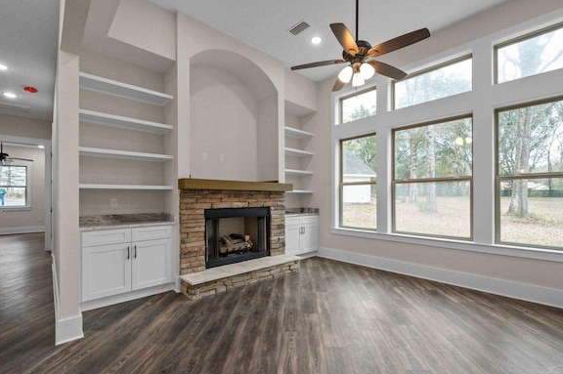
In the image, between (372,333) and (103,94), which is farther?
(103,94)

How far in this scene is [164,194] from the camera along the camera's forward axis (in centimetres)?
398

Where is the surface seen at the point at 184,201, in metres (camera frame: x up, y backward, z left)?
(-0.20, -3.60, 1.28)

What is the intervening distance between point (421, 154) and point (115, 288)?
4626 mm

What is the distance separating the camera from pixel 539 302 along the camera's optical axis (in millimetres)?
3049

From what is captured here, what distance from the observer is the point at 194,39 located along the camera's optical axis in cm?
385

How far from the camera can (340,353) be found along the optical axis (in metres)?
2.13

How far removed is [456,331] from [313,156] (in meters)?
4.07

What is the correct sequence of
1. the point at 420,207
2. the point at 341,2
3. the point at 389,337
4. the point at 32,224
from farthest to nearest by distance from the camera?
the point at 32,224
the point at 420,207
the point at 341,2
the point at 389,337

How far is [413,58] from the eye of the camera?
169 inches

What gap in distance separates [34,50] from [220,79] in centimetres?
258

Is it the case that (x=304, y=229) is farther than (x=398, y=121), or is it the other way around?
(x=304, y=229)

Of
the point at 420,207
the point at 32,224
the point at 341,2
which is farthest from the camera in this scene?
the point at 32,224

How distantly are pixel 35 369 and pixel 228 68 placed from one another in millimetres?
4456

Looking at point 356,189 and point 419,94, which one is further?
point 356,189

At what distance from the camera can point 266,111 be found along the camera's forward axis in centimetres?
513

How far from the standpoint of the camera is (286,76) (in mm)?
5266

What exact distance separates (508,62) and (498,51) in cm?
23

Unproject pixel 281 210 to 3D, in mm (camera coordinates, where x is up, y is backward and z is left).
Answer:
(-427, -4868, 2)

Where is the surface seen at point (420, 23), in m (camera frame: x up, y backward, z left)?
(2.34, -3.85, -2.01)

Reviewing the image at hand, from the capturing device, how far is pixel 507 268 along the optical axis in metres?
3.31

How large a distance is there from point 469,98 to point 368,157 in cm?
182

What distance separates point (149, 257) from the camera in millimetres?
3387
